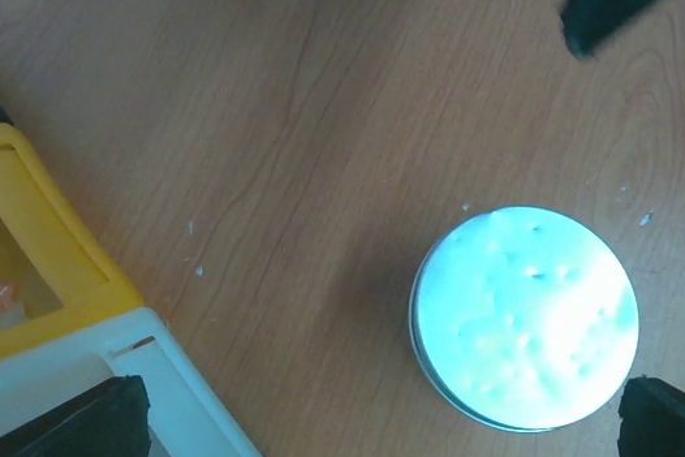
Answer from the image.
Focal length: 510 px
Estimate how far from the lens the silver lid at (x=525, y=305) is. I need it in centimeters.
18.7 cm
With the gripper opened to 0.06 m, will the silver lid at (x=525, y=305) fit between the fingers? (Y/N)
N
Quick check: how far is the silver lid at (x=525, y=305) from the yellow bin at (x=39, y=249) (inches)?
8.0 in
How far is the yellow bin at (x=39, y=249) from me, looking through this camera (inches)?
8.6 in
